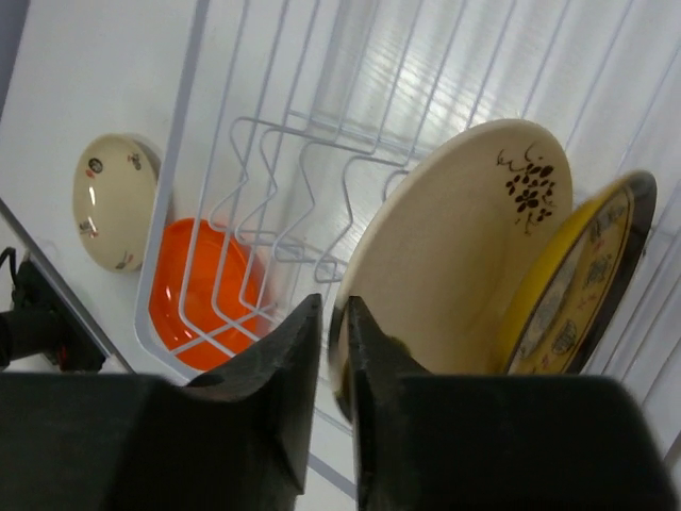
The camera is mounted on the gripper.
From where the picture was taken, the standing plates near x=447, y=245 is about 6.5 in away.
Of the two, the point at x=277, y=134 and the point at x=607, y=159, the farther is the point at x=277, y=134.
Depth comparison of the point at x=80, y=201 and the point at x=431, y=249: the farther is the point at x=80, y=201.
